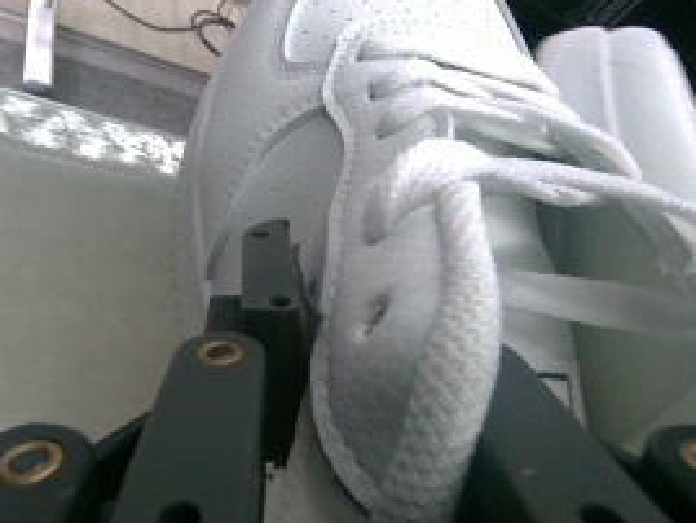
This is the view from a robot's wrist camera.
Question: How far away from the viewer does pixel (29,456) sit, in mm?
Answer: 56mm

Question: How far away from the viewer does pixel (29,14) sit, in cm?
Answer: 140.2cm

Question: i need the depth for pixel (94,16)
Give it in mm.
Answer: 1635mm

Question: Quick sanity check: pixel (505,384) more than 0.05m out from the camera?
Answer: yes

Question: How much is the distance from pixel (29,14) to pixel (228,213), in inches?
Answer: 64.6in

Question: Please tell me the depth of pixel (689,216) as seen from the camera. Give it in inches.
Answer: 3.9in

